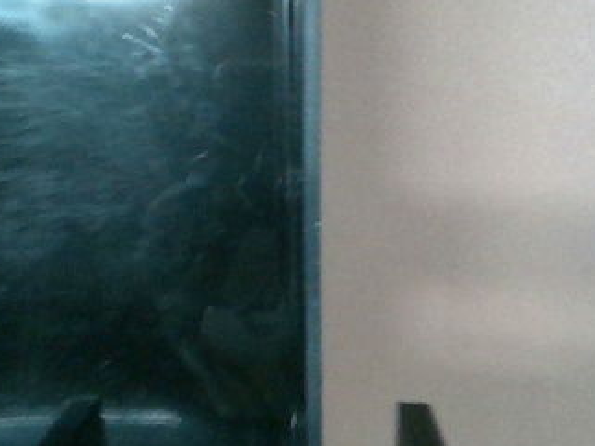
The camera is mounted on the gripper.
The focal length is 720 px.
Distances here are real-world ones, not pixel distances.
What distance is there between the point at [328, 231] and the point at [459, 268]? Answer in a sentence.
It's about 0.052 m.
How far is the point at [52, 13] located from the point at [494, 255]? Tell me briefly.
Close to 0.186 m.
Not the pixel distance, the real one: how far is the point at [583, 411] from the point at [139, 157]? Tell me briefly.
roughly 0.197 m
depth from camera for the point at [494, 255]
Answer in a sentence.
The camera is 0.275 m from the point at [494, 255].
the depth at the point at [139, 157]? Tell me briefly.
About 0.258 m from the camera.
